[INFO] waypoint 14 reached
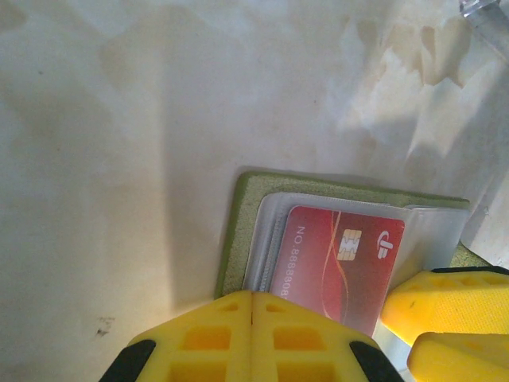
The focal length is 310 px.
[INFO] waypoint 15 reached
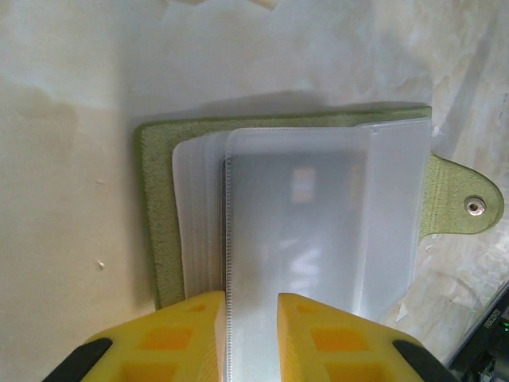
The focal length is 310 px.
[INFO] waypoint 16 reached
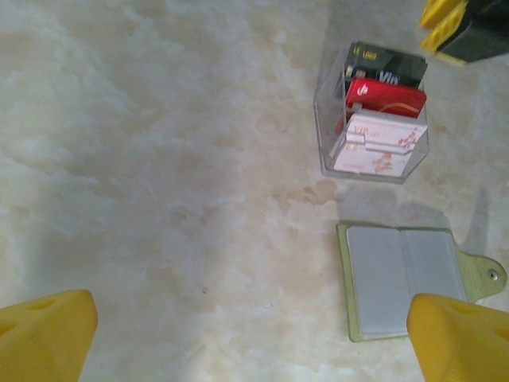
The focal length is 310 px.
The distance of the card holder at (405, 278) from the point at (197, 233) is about 8.1 inches.
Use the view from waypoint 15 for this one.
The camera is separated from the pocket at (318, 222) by 4.5 inches.
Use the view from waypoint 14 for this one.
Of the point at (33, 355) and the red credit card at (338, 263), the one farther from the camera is the red credit card at (338, 263).
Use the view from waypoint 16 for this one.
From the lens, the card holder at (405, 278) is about 12.0 inches away.
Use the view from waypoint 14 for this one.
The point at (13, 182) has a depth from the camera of 2.2 inches.
